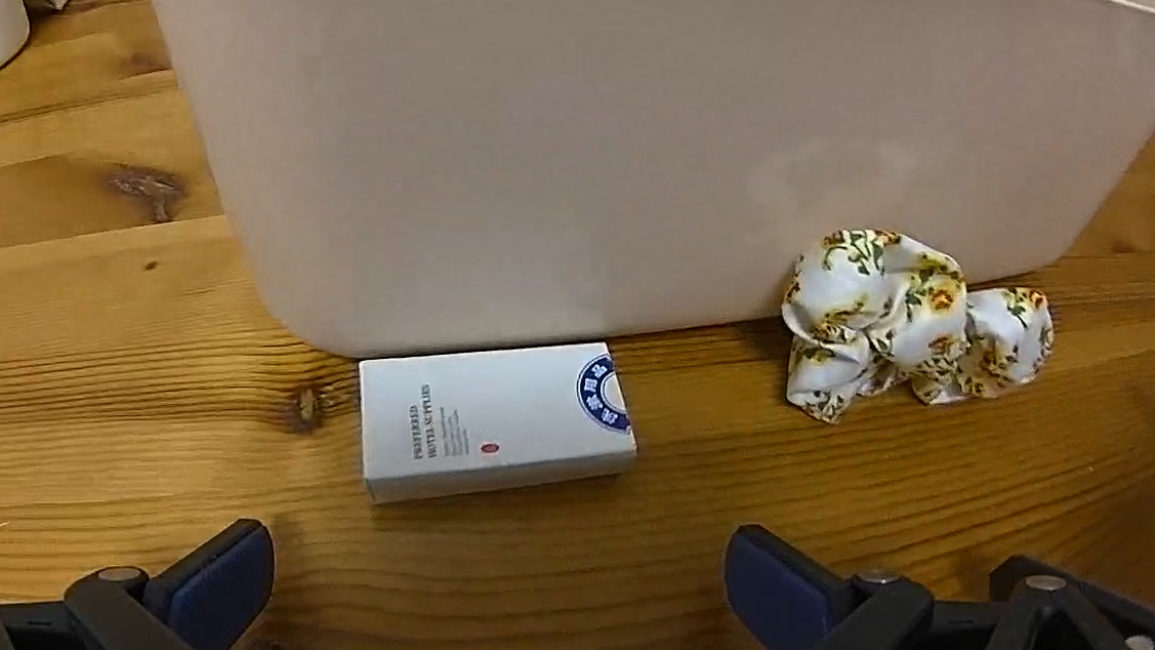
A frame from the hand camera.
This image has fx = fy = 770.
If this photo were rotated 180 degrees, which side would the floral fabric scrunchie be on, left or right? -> Left
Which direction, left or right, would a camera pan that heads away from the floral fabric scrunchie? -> Left
